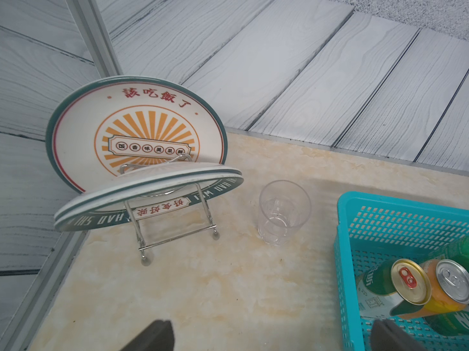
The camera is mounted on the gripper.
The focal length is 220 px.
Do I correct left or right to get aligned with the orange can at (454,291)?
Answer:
right
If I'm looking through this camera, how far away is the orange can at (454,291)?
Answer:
11 inches
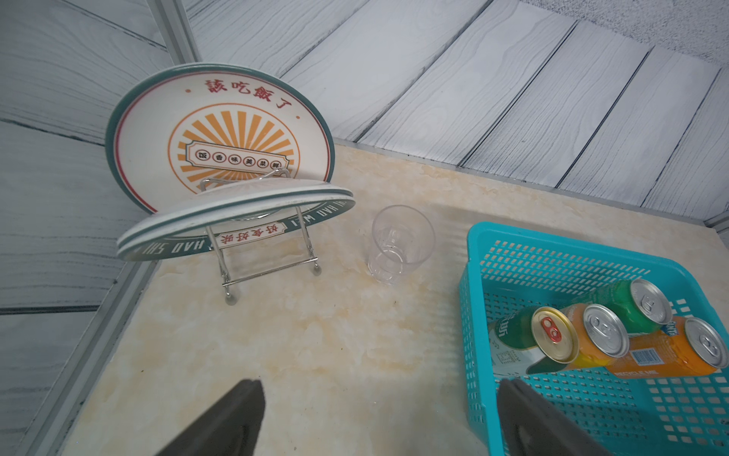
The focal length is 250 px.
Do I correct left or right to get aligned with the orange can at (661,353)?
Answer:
right
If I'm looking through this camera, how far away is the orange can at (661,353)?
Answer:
12 inches
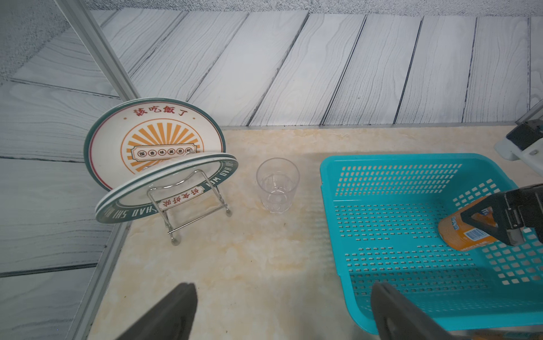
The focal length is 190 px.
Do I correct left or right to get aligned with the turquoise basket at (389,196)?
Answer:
right
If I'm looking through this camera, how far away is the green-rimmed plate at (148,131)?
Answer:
11 inches
